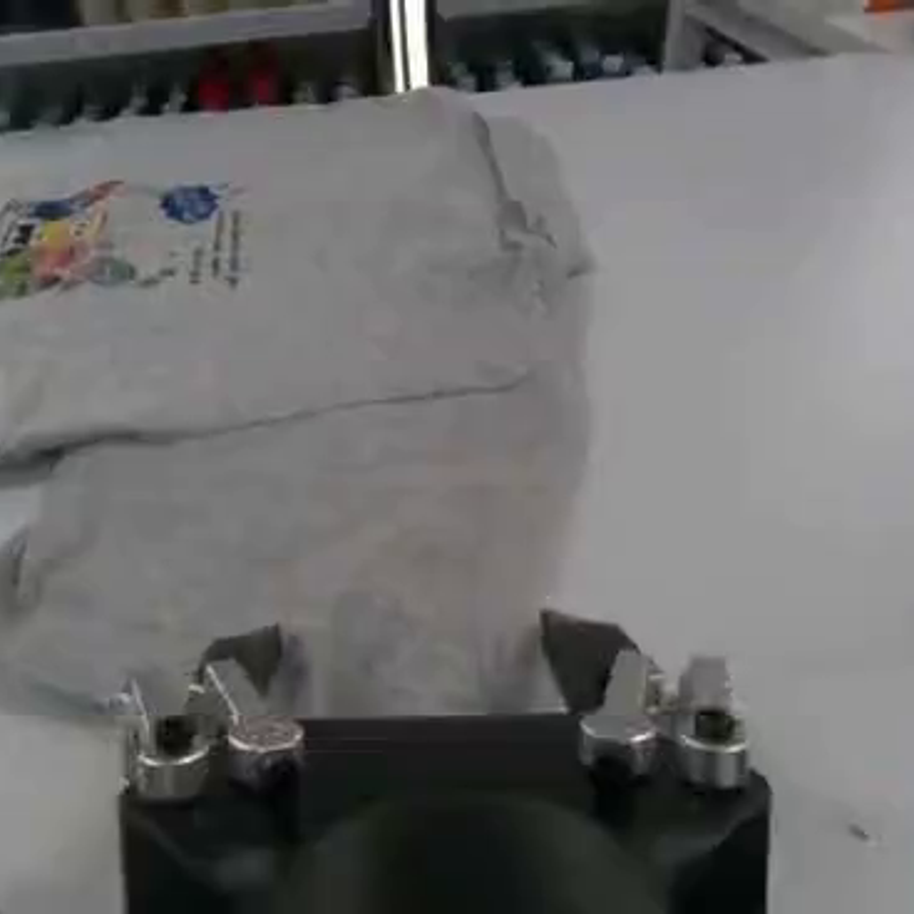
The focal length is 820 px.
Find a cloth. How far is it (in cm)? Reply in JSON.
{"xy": [356, 525], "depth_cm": 27.0}
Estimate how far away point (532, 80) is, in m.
1.335
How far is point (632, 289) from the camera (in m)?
0.380
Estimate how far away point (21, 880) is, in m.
0.192
